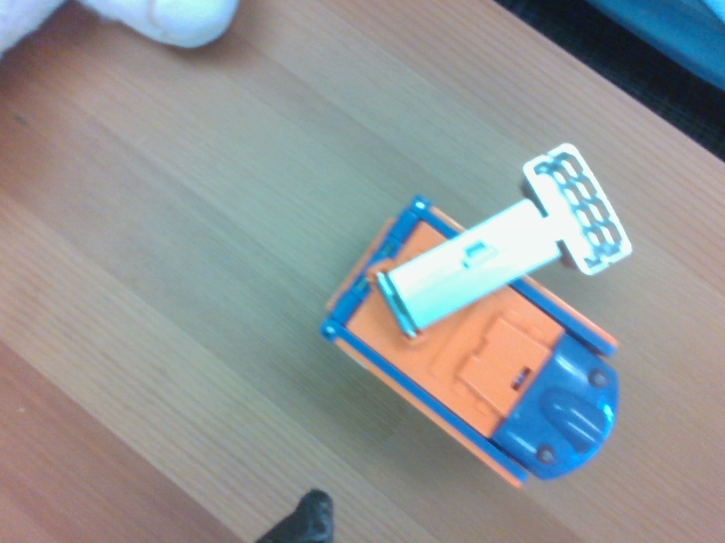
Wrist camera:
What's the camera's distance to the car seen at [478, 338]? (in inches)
~7.5 inches.
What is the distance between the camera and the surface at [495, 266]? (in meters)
~0.179 meters.
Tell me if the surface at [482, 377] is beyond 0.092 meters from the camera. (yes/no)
Yes.
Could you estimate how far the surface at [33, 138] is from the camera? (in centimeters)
~25.6 centimeters.
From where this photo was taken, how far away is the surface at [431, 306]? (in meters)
~0.179 meters.
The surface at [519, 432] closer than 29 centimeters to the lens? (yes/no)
Yes.
